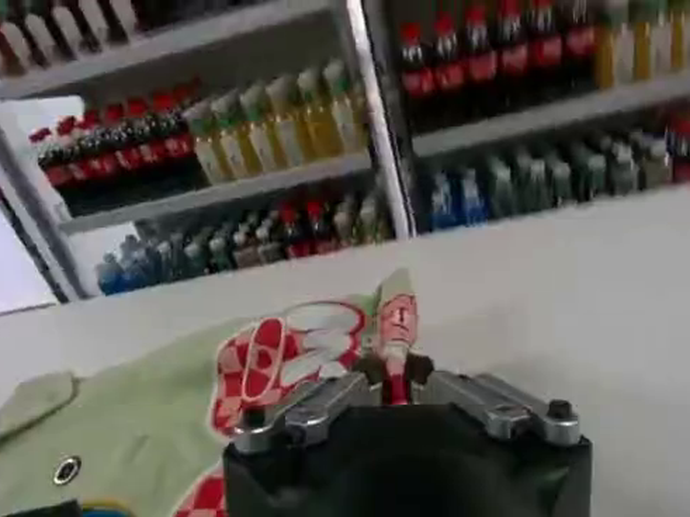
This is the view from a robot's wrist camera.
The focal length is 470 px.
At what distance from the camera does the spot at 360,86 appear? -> 974 millimeters
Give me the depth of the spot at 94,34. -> 1157 millimeters
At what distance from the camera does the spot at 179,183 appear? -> 1254 millimeters
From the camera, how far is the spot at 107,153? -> 1241 millimeters
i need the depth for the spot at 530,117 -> 1019 millimeters
